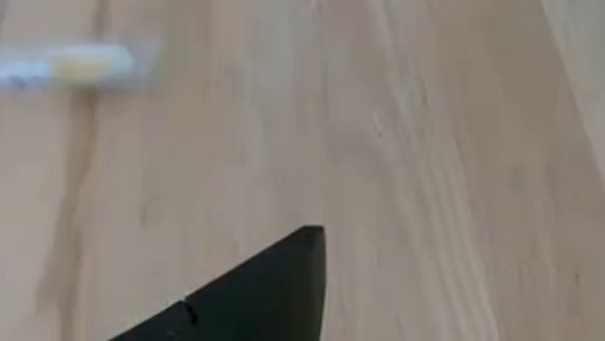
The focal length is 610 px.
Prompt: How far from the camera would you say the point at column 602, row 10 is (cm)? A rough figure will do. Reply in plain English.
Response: Roughly 23 centimetres from the viewpoint.

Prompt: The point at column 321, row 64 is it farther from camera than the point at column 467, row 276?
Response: Yes.

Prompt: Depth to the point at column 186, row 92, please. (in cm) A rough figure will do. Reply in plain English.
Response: I'd estimate 25 centimetres.

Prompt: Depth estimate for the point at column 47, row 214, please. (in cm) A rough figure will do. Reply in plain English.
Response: The depth is 24 centimetres.

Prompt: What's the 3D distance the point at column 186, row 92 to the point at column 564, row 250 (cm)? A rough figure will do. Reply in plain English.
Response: Estimated: 16 centimetres.

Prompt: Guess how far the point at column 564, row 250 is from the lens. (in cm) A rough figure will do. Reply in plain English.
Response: Somewhere near 19 centimetres.

